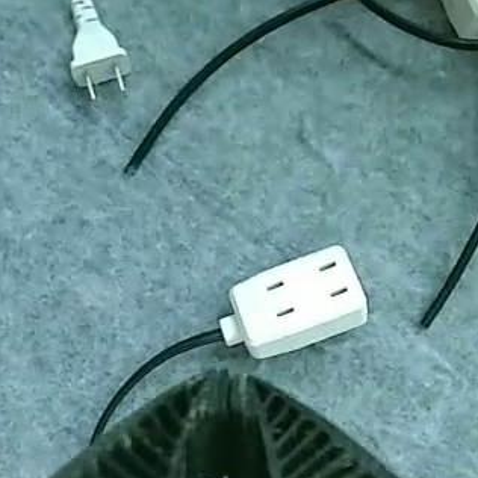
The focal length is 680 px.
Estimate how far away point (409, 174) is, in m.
0.286
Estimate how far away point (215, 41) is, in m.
0.291
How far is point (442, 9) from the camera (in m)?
0.297
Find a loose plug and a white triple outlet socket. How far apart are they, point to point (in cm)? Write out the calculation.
Loose plug: pixel (100, 61), depth ~ 27.9 cm
White triple outlet socket: pixel (298, 301), depth ~ 25.4 cm
Gap across the image ~ 12.6 cm
Depth gap = 27.9 - 25.4 = 2.5 cm
Distance = sqrt(gap across the image**2 + depth gap**2) = sqrt(12.6**2 + 2.5**2) = 12.8 cm
